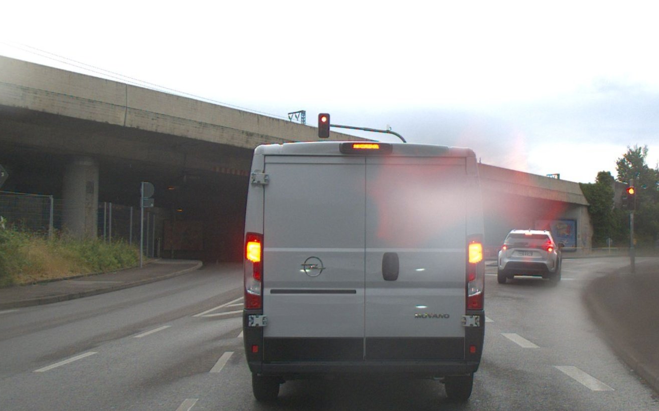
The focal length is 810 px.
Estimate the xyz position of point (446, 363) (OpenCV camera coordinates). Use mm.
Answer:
(955, 1226, 6535)

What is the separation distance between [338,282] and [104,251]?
22.8 meters

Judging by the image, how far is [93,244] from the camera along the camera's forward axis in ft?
102

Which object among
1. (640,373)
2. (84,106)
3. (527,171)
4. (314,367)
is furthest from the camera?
(527,171)

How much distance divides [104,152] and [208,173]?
22.6 ft

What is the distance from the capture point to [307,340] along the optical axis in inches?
259

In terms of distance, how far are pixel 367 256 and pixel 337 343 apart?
0.71 meters

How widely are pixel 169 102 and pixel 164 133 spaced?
4.46 feet

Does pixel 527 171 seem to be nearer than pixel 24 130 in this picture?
No

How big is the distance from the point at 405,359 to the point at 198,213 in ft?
226

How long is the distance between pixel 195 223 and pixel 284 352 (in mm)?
68692

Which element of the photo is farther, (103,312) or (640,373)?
(103,312)

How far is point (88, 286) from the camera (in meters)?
21.4

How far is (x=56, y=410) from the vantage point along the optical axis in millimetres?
7064

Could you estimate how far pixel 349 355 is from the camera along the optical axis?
6596 millimetres

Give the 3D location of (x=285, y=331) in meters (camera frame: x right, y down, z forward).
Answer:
(-0.36, 0.98, 6.63)

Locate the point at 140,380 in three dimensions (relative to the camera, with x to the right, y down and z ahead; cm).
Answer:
(-195, 173, 854)

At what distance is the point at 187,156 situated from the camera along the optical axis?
4108 centimetres

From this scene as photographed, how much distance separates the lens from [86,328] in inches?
518

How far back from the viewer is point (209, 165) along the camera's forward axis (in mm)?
42223

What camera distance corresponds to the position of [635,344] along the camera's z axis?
10.2 meters

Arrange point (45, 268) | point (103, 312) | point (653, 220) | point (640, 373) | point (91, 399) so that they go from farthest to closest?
point (653, 220)
point (45, 268)
point (103, 312)
point (640, 373)
point (91, 399)

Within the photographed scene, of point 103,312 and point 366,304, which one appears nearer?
point 366,304
